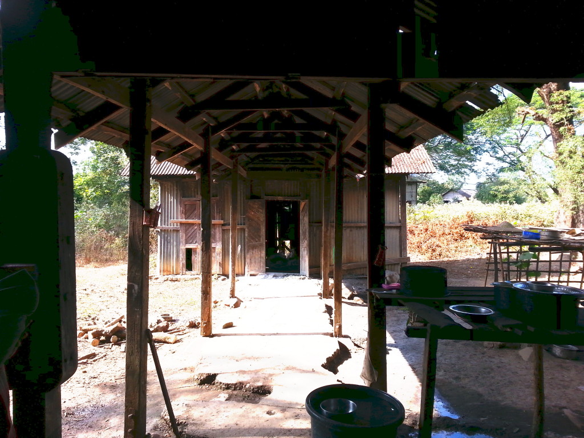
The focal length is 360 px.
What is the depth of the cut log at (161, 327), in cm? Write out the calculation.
Edge pixels: (150, 328), (169, 327)
Real size ≈ 35.2 cm
Apparent size = √((169 - 150)² + (328 - 327)²) = 19 px
Distance from the camera = focal length · real size / apparent size = 360 · 35.2 / 19 = 666.9 cm
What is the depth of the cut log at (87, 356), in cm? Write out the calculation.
Edge pixels: (78, 360), (96, 353)
Real size ≈ 31.4 cm
Apparent size = √((96 - 78)² + (360 - 353)²) = 19 px
Distance from the camera = focal length · real size / apparent size = 360 · 31.4 / 19 = 594.9 cm
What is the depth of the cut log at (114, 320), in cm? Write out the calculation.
Edge pixels: (105, 325), (124, 316)
Real size ≈ 40.7 cm
Apparent size = √((124 - 105)² + (325 - 316)²) = 21 px
Distance from the camera = focal length · real size / apparent size = 360 · 40.7 / 21 = 697.7 cm
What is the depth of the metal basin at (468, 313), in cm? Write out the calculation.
Edge pixels: (449, 306), (493, 314)
Real size ≈ 32.1 cm
Apparent size = √((493 - 449)² + (314 - 306)²) = 45 px
Distance from the camera = focal length · real size / apparent size = 360 · 32.1 / 45 = 256.8 cm
